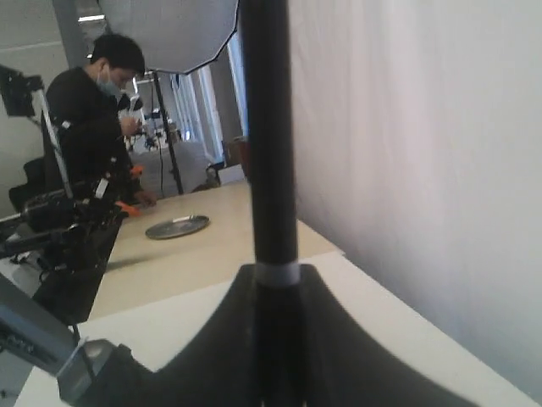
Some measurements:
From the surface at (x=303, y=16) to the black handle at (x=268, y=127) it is 1412 millimeters.
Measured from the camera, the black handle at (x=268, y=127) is 87 millimeters away.
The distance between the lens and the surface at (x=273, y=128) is 87 millimeters.
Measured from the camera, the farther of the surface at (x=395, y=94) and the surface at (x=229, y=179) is the surface at (x=229, y=179).
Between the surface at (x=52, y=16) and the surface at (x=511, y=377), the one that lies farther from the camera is the surface at (x=52, y=16).
